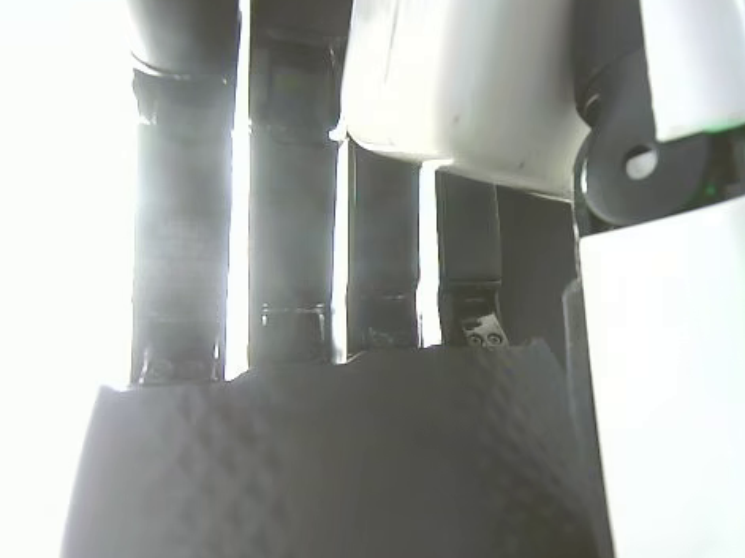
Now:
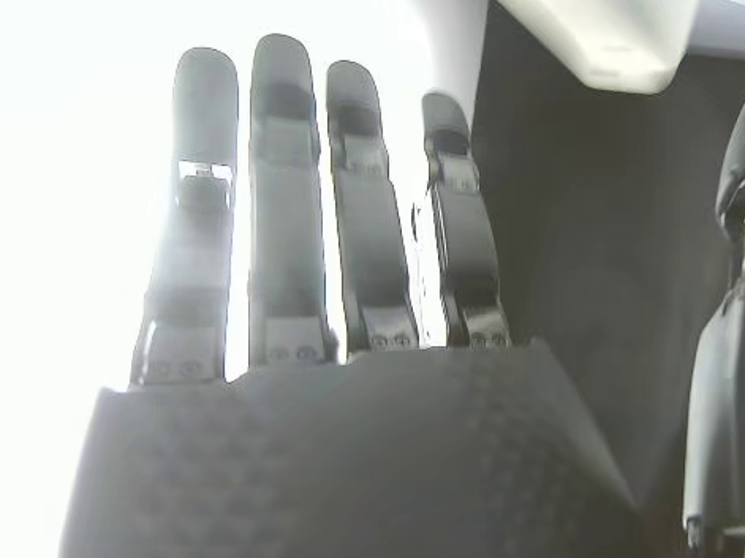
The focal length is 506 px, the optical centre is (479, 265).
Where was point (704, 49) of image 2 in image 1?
hidden
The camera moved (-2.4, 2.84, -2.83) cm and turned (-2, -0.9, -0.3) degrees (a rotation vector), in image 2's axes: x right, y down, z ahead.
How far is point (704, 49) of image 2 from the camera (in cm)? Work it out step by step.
Same point in image 1: hidden, so can't triangulate
Depth by eye ≈ 56.5 cm
